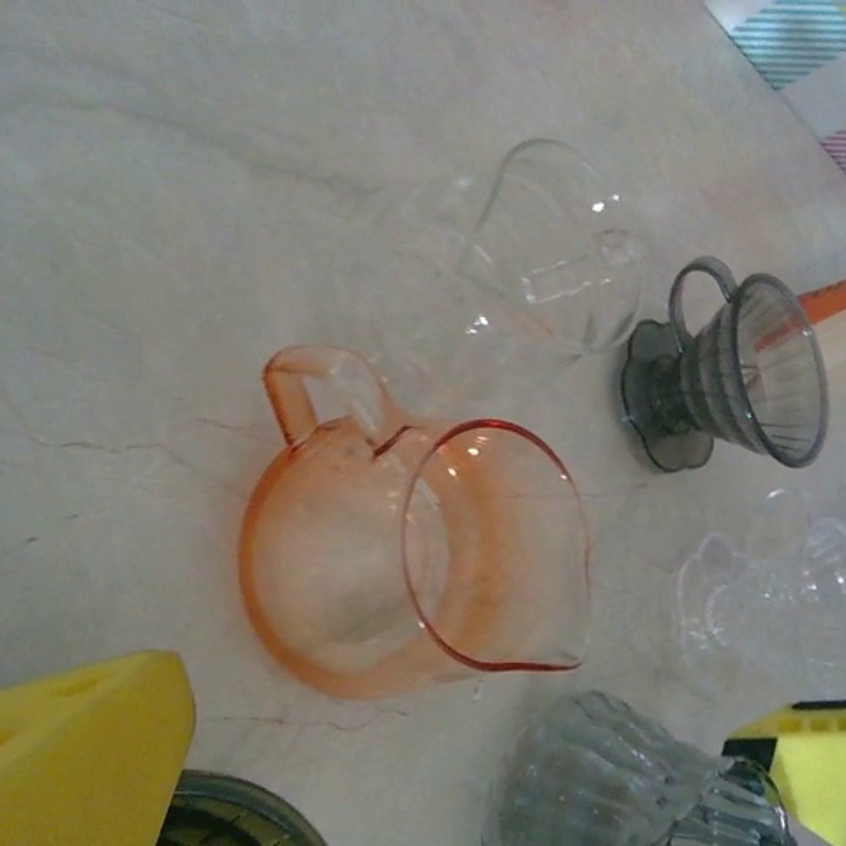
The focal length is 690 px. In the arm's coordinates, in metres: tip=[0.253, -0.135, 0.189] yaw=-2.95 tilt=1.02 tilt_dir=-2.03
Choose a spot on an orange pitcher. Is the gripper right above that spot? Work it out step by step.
Orange pitcher: at (450, 586)
Spot straight below the gripper: (123, 658)
Error right in the image ≈ 0.124 m
Error up in the image ≈ 0.027 m
Image right, in the arm's axes = (cos(yaw), sin(yaw)) = (cos(-2.95), sin(-2.95)) = (-0.982, -0.190)
Image up, in the arm's axes = (-sin(yaw), cos(yaw)) = (0.190, -0.982)
Move = error right × image right + error up × image up = 0.124 × (-0.982, -0.190) + 0.027 × (0.190, -0.982) = (-0.117, -0.050) m
Target = tip + move = (0.253, -0.135) + (-0.117, -0.050) = (0.136, -0.185) m
Length of the move = √((-0.117)² + (-0.050)²) = 0.127 m
Lined up (within 0.02 m)? 0.127 ≥ 0.02, so no
